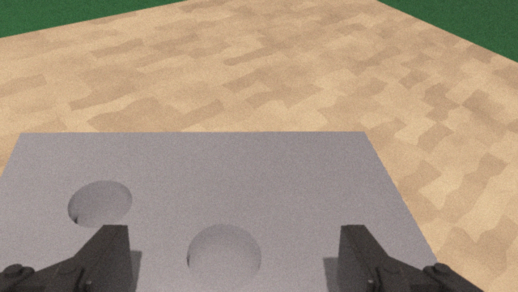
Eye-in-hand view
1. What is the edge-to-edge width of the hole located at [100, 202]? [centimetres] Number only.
2.9
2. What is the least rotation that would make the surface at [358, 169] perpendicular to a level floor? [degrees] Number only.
90
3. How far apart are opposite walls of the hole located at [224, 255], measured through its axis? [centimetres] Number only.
3.3
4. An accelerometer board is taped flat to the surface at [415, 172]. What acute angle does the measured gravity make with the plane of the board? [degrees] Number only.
90
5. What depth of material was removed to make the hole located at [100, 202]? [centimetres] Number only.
1.5
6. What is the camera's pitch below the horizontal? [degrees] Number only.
42
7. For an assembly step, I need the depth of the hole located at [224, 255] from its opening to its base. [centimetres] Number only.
1.0
